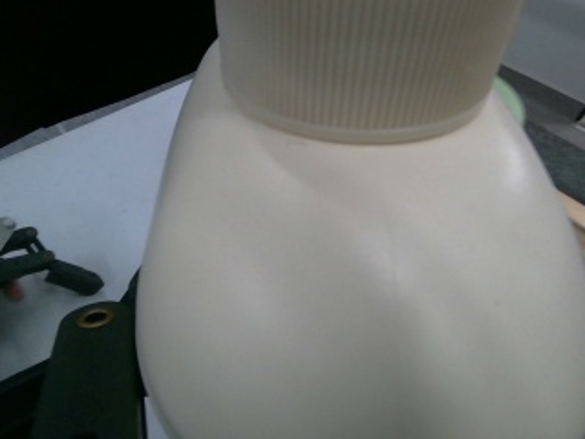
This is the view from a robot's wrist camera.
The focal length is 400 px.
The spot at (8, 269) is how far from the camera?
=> ~10.7 in
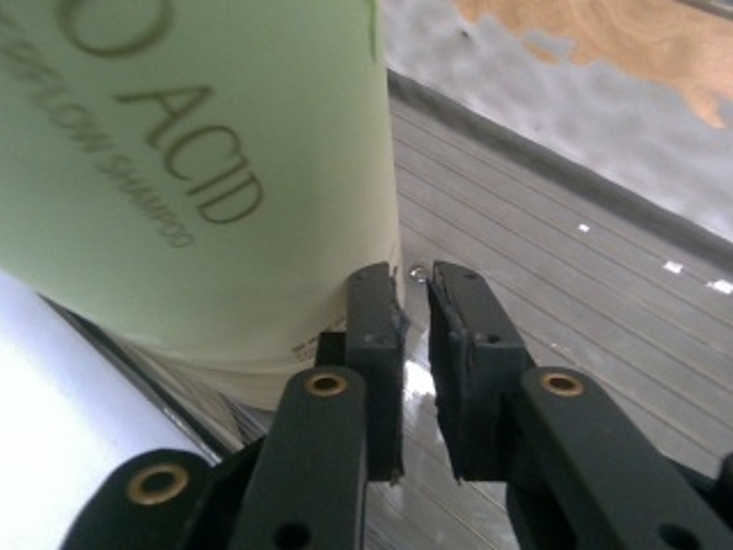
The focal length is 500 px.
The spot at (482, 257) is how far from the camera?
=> ~7.1 in
